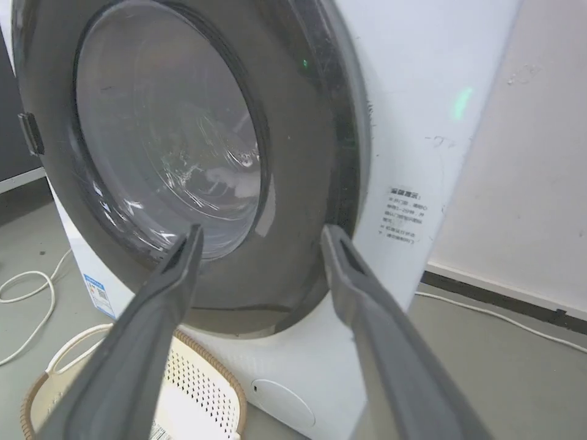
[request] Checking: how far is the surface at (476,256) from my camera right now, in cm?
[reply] 81.0 centimeters.
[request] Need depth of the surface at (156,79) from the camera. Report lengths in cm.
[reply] 33.9 centimeters.
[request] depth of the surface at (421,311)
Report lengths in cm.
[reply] 81.9 centimeters.
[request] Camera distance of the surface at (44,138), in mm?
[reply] 393 millimeters.
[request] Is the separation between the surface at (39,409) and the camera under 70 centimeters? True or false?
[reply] True.
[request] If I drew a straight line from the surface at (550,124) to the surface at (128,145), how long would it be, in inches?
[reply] 30.8 inches.
